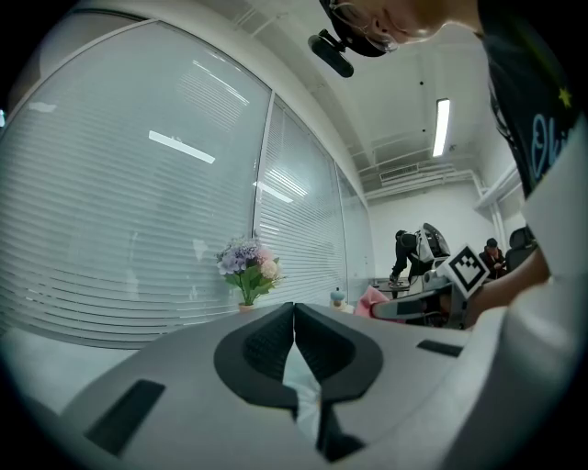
- ok so the cloth located at column 370, row 301 and the spot at pixel column 408, row 141, which one is further away from the camera in this shot
- The spot at pixel column 408, row 141.
- camera distance: the spot at pixel column 301, row 233 less than the spot at pixel column 216, row 216?
- No.
- How far from the camera would you say the spot at pixel column 390, row 248 is (centimeters)? Round it.
- 274 cm.
- How far away does the spot at pixel column 339, row 173 sit from the point where this was shot (centimeters)? Round it.
- 175 cm.
- Can you see whether the spot at pixel column 227, row 224 or the spot at pixel column 367, row 264 is farther from the camera?
- The spot at pixel column 367, row 264.
- How far would I have to move to get from the cloth located at column 370, row 301 to the spot at pixel column 367, row 264 in a straight line (centimeters)? Round it.
- 239 cm.
